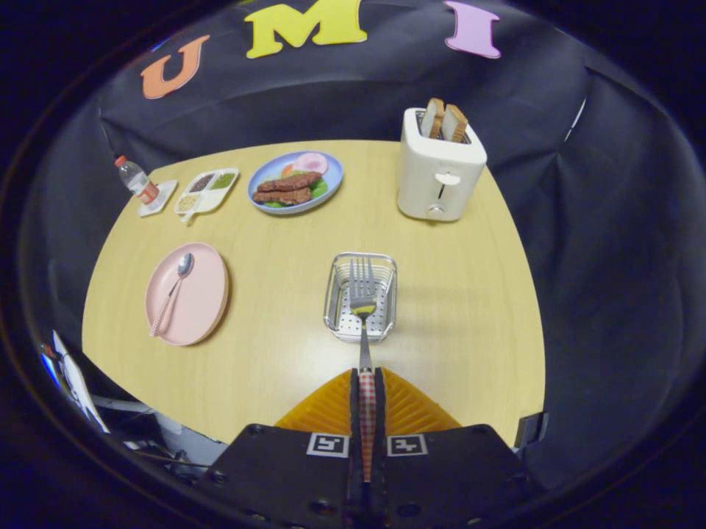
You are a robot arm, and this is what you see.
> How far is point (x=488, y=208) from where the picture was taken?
438 mm
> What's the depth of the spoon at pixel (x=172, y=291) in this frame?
359 mm
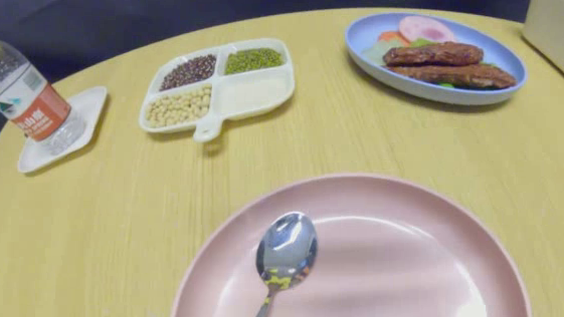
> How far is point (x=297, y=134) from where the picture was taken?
283 mm
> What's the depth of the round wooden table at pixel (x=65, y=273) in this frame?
221 mm
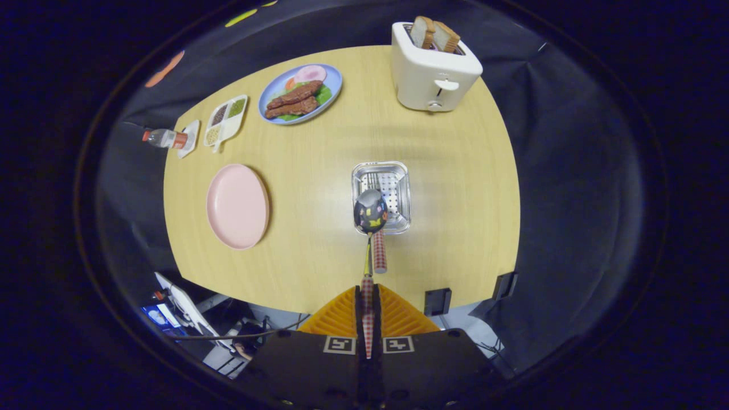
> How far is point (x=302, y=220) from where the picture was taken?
350 mm
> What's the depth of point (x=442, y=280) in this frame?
332 mm
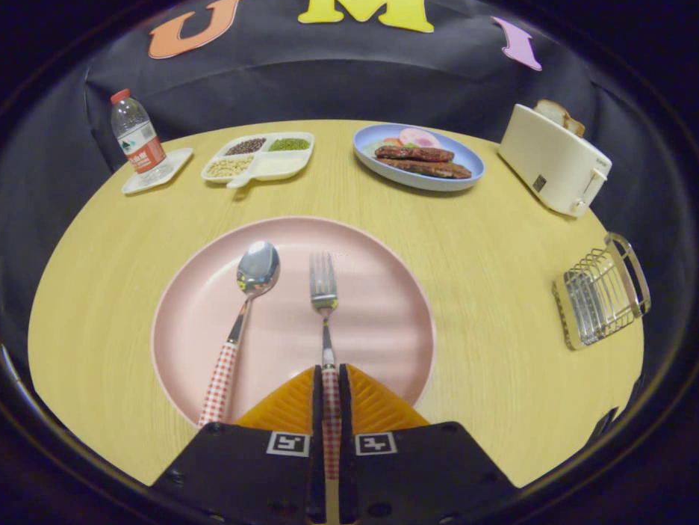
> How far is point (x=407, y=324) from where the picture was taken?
170 mm
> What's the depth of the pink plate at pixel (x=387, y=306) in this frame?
182 mm
